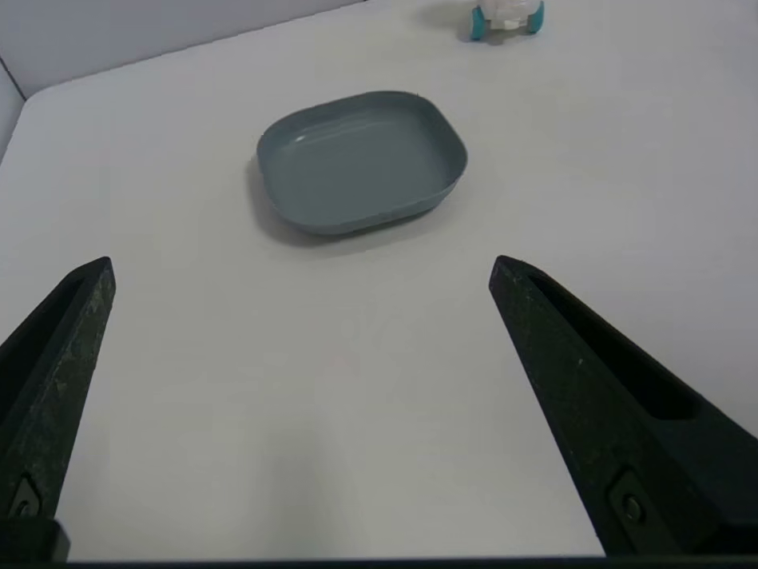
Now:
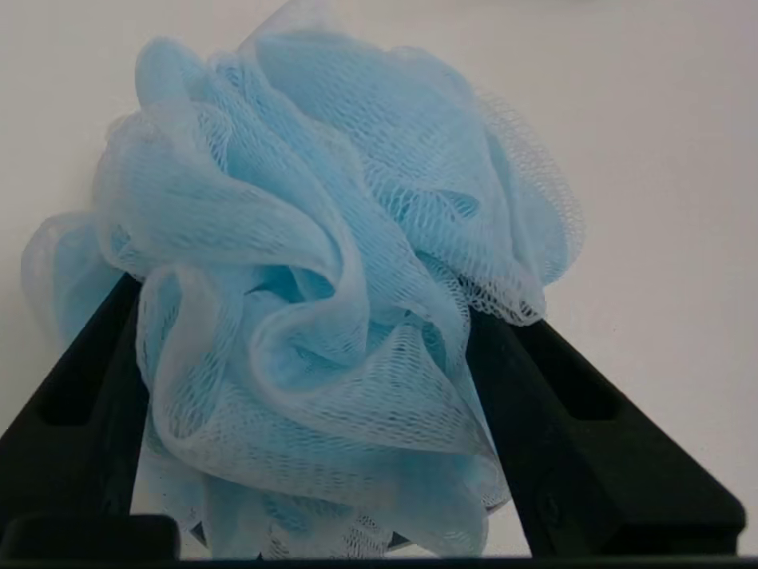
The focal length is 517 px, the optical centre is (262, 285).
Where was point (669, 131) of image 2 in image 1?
[560, 83]
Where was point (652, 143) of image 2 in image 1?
[550, 88]
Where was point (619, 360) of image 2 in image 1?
[529, 168]
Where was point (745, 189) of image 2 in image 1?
[603, 101]
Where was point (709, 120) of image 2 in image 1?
[583, 78]
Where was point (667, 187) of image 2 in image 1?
[558, 103]
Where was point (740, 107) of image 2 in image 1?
[600, 72]
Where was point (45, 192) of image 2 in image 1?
[215, 134]
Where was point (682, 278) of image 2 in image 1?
[566, 135]
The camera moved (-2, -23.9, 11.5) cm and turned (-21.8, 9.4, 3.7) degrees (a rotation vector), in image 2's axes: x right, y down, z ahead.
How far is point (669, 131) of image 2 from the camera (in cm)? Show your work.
Match in image 1: (560, 83)
Lens distortion: small
Without the rotation = (560, 83) rotated by (21.8, -9.4, -3.7) degrees = (494, -187)
Parallax in y = -187 - 131 = -318 px
Pixels from centre = -187 - 285 = -472 px
Depth = (focal length · move down - pixels from centre · move ahead) / parallax = (517 · (-23.9) - (-472) · 11.5) / (-318) = (-12356.3 - (-5428)) / (-318) = -6928.3 / (-318) = 21.8 cm
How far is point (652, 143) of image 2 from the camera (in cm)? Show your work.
Match in image 1: (550, 88)
Lens distortion: small
Without the rotation = (550, 88) rotated by (21.8, -9.4, -3.7) degrees = (483, -180)
Parallax in y = -180 - 143 = -323 px
Pixels from centre = -180 - 285 = -465 px
Depth = (focal length · move down - pixels from centre · move ahead) / parallax = (517 · (-23.9) - (-465) · 11.5) / (-323) = (-12356.3 - (-5347.5)) / (-323) = -7008.8 / (-323) = 21.7 cm
